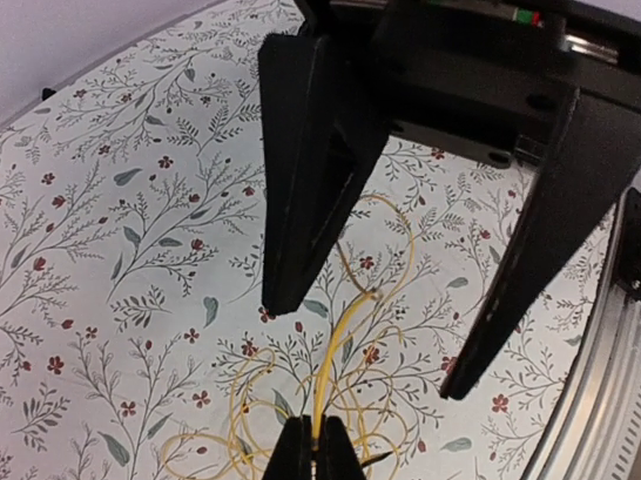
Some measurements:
Compute the depth of point x=602, y=72 in camera coordinates.
(A) 3 in (B) 2 in (C) 4 in
Answer: (A) 3 in
Checking: how far is point x=409, y=6 from my camera right now?
(A) 2 in (B) 7 in (C) 3 in (D) 13 in
Answer: (C) 3 in
Please report the distance between the lens and point x=195, y=345.
(A) 7 in (B) 12 in
Answer: (B) 12 in
